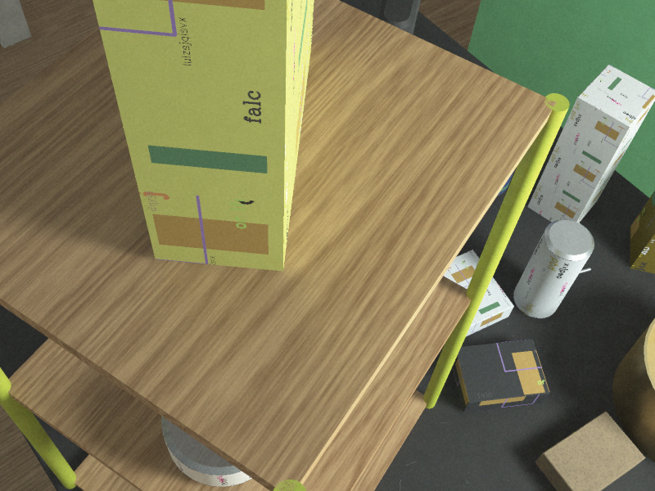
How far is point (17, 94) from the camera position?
432mm

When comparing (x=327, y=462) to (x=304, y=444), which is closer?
(x=304, y=444)

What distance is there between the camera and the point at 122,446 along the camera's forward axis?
0.551m

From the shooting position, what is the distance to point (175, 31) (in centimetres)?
25.5

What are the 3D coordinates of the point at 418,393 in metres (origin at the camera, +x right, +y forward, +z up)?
(0.099, 0.829, -0.160)

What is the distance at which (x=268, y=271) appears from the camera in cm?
37.6

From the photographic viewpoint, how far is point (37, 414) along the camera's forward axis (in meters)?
0.564

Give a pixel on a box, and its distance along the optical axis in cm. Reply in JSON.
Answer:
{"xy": [591, 145], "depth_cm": 85.7}

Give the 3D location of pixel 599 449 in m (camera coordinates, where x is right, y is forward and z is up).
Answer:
(0.279, 0.784, -0.210)

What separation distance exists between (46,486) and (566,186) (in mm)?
1112

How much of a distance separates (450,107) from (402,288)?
12.9 centimetres

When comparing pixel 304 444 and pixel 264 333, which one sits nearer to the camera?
pixel 304 444

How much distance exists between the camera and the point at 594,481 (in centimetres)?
76.5

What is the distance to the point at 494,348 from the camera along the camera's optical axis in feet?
2.766

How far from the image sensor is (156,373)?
0.343 meters

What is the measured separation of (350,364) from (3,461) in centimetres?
134.1

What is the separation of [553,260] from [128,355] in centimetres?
56.3

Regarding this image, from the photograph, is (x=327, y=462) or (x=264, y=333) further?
(x=327, y=462)
